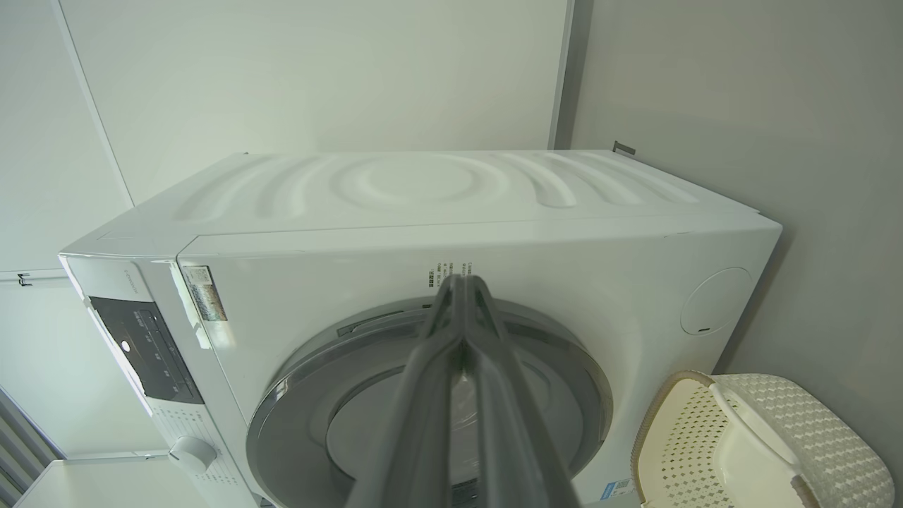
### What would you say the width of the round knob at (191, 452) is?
Roughly 4.8cm.

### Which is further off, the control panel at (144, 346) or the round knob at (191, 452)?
The round knob.

